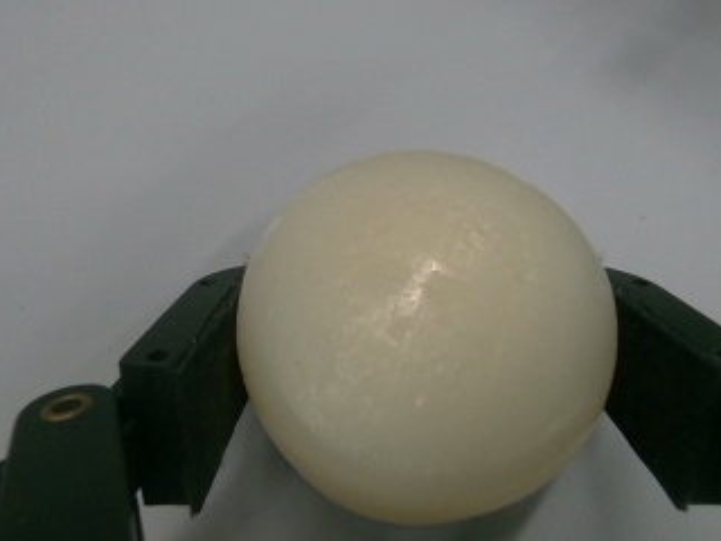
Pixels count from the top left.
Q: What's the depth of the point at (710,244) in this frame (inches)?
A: 5.0 in
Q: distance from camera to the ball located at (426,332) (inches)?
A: 2.7 in
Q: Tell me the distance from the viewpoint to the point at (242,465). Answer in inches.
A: 4.0 in
